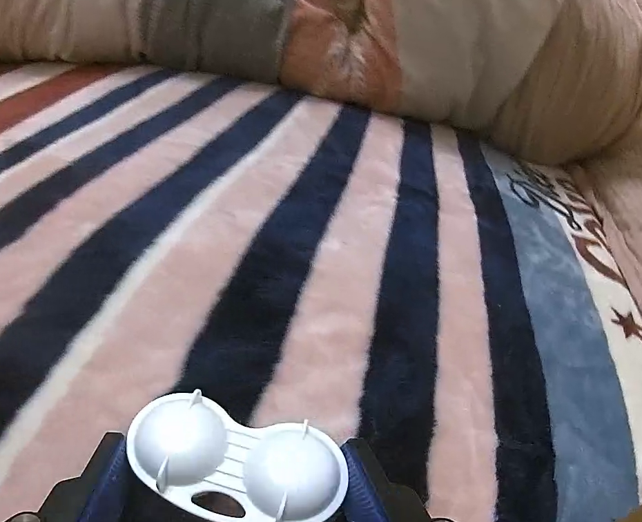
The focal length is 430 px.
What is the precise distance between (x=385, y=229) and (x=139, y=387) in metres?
0.167

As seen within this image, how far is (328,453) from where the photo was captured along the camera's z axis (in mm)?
102

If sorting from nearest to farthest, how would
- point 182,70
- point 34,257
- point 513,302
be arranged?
1. point 34,257
2. point 513,302
3. point 182,70

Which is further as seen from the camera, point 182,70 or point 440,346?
point 182,70

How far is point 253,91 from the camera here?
1.368ft

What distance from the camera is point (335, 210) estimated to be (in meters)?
0.251

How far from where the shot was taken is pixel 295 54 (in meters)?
0.406

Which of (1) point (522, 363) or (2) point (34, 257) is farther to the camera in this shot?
(1) point (522, 363)

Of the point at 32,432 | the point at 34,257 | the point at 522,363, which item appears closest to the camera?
the point at 32,432

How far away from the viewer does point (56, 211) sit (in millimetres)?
191

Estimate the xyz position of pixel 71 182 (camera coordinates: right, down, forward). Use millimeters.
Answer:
(-142, -52, 216)

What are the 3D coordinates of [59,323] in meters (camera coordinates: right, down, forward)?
(-0.098, 0.021, 0.138)

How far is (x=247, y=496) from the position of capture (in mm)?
90

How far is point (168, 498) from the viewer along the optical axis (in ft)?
0.285

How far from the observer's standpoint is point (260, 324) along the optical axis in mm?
164

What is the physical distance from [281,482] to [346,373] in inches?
2.75

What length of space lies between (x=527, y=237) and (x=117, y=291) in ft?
0.934

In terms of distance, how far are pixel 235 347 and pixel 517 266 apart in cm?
19.8

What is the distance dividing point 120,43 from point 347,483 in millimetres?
481

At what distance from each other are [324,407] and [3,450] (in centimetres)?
11.0

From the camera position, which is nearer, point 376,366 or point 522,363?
point 376,366

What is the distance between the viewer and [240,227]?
8.40 inches

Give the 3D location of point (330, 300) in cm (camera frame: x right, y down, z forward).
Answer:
(0.4, 1.7, 18.7)
